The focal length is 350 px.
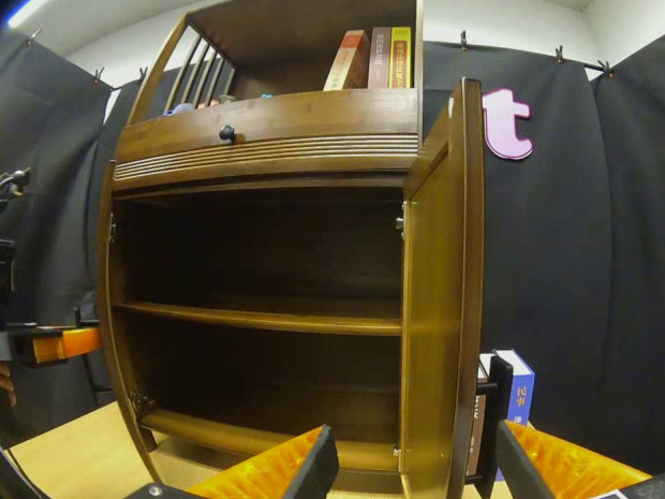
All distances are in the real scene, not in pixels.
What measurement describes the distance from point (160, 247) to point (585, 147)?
4.051ft

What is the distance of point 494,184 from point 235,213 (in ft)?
2.36

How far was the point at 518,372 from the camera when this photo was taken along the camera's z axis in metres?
0.45

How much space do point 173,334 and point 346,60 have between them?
0.79 m

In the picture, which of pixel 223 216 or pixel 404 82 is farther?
pixel 223 216

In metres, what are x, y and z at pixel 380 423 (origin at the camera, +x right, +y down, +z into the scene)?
(0.079, 0.383, 0.587)

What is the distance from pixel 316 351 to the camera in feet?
2.58

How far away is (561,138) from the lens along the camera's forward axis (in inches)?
33.65

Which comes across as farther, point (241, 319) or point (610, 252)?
point (610, 252)

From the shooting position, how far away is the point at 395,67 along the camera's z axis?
0.59 meters

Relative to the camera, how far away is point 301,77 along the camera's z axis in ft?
2.93

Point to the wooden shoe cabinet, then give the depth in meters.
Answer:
(271,127), 0.490 meters

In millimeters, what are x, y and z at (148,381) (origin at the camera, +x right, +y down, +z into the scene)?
(-412, 302, 611)

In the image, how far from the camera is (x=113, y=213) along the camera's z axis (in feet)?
1.83

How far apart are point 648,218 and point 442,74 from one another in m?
0.83

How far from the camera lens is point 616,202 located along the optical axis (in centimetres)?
78.9

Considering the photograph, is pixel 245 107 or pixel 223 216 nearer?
pixel 245 107

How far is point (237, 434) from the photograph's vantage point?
54.1 cm
